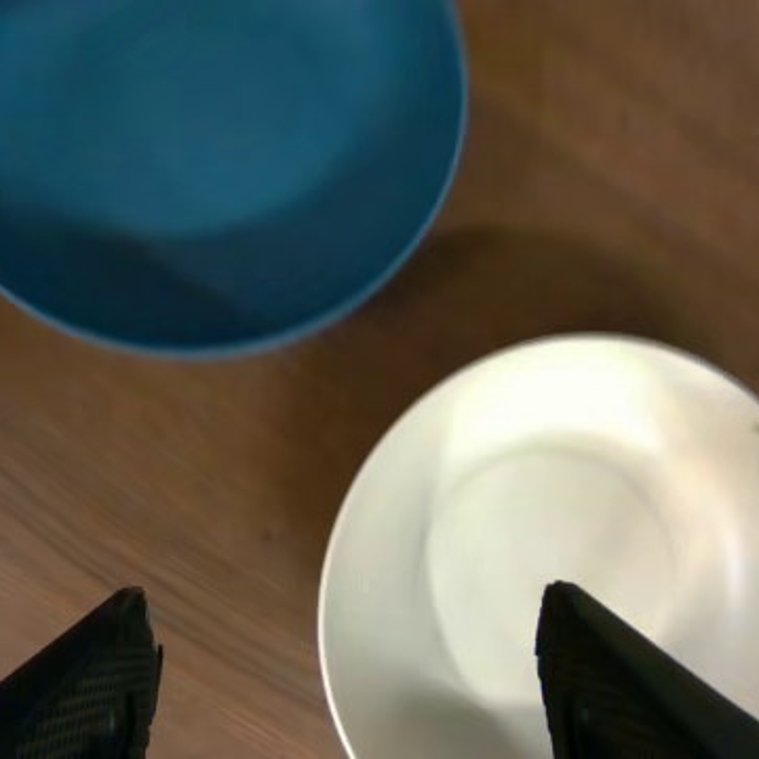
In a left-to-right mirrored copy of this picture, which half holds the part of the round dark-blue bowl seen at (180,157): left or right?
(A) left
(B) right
B
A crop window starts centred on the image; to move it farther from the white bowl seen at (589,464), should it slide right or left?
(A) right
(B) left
B
